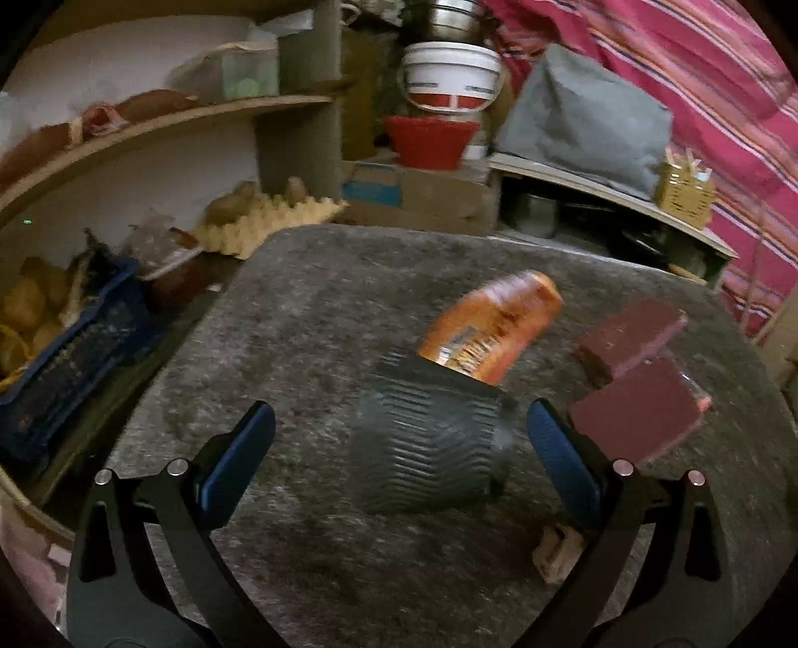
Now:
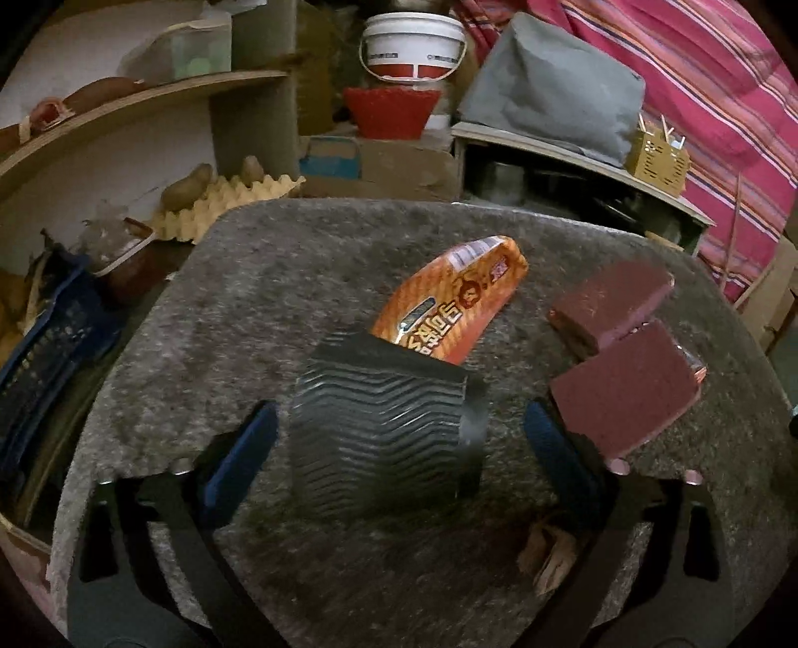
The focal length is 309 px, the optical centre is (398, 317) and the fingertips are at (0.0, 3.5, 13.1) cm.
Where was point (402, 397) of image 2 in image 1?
[448, 408]
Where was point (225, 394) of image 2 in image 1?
[282, 401]
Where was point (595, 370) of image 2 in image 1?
[609, 397]
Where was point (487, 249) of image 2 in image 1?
[522, 285]
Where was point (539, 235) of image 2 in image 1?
[569, 270]
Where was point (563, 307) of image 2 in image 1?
[586, 340]
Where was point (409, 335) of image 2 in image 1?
[453, 359]
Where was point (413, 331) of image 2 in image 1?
[456, 356]
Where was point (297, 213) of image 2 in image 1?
[345, 240]
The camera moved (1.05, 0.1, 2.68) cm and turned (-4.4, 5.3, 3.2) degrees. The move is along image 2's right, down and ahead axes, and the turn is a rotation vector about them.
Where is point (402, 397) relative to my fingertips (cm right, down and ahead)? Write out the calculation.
In image 1: (448, 408)
Lens distortion: too large to triangulate
Depth by eye ≈ 11.2 cm
Right of the camera = (x − centre x) × depth ÷ focal length = (402 − 398) × 11.2 ÷ 309 = 0.1 cm
Down from the camera = (y − centre y) × depth ÷ focal length = (397 − 317) × 11.2 ÷ 309 = 2.9 cm
Offset = (right, down, depth) − fingertips = (0.1, 2.9, 11.2) − (0.0, 3.5, 13.1) = (0.1, -0.6, -1.9) cm
Between the fingers? maybe
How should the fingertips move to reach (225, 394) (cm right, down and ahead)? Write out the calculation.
In image 1: (282, 401)
Lens distortion: too large to triangulate
Depth by eye ≈ 16.0 cm
Right of the camera ≈ -10.4 cm
Down from the camera ≈ 4.6 cm
Offset = (right, down, depth) − fingertips = (-10.4, 4.6, 16.0) − (0.0, 3.5, 13.1) = (-10.4, 1.1, 2.9) cm
Between the fingers? no
